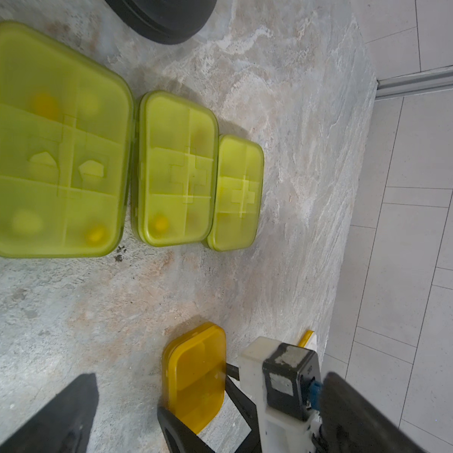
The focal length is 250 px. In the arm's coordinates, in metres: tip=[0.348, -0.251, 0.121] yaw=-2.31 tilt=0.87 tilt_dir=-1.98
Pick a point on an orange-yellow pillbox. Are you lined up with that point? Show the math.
Orange-yellow pillbox: at (196, 376)
Going straight down, the gripper lands at: (88, 297)
Error right in the picture ~ 0.084 m
Error up in the picture ~ -0.102 m
Picture right, in the arm's axes = (cos(yaw), sin(yaw)) = (cos(-2.31), sin(-2.31)) = (-0.674, -0.739)
Picture up, in the arm's axes = (-sin(yaw), cos(yaw)) = (0.739, -0.674)
Move = error right * picture right + error up * picture up = 0.084 * (-0.674, -0.739) + (-0.102) * (0.739, -0.674) = (-0.132, 0.007) m
Goal = tip + move = (0.348, -0.251) + (-0.132, 0.007) = (0.216, -0.244) m
Distance to move = sqrt((-0.132)**2 + 0.007**2) = 0.132 m
Lined up (within 0.02 m)? 0.132 >= 0.02, so no
